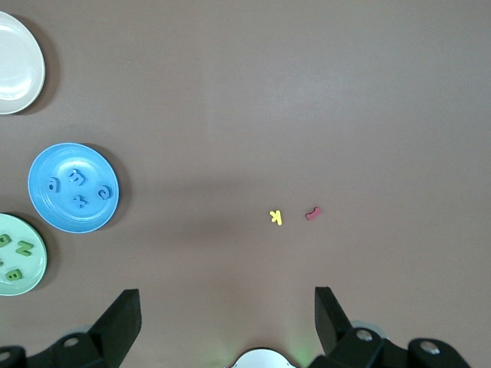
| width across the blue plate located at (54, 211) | 20.1 centimeters. |
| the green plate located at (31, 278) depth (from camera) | 68.6 centimeters. |
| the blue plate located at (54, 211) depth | 65.4 centimeters. |
